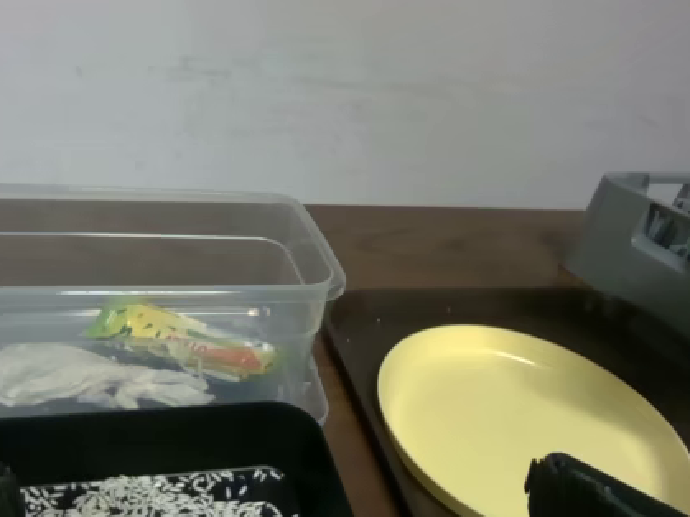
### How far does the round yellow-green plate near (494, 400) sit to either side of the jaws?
In the left-right direction, the round yellow-green plate is displaced from the claw by 15.2 centimetres to the right.

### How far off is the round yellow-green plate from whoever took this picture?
The camera is separated from the round yellow-green plate by 36.1 centimetres.

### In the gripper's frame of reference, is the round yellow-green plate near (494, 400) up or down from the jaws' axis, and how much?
For the arm to point straight at the round yellow-green plate near (494, 400), its up/down shift in the end effector's frame is 15.0 centimetres down.

